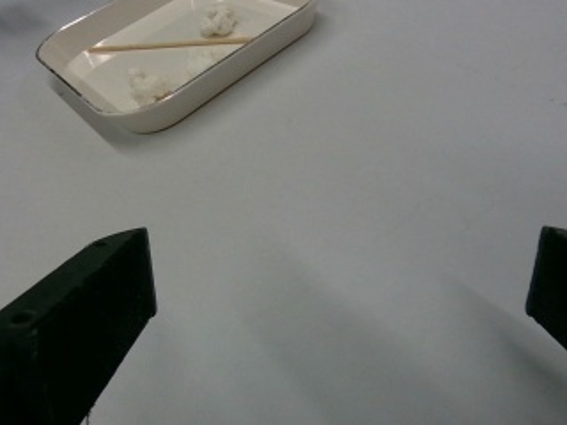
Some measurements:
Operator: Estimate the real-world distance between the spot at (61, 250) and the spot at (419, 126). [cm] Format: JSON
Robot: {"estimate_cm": 16.0}
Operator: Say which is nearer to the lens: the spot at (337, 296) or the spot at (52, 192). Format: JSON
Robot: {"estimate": "spot at (337, 296)"}
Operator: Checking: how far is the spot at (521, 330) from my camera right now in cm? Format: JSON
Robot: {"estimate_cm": 10.3}
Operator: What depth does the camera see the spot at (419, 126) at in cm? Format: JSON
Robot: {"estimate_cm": 16.1}
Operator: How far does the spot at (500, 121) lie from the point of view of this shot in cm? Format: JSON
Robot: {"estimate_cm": 15.2}
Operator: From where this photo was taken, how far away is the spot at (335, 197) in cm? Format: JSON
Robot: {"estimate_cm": 14.8}
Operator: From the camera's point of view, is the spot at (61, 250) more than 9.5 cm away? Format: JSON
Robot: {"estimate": true}
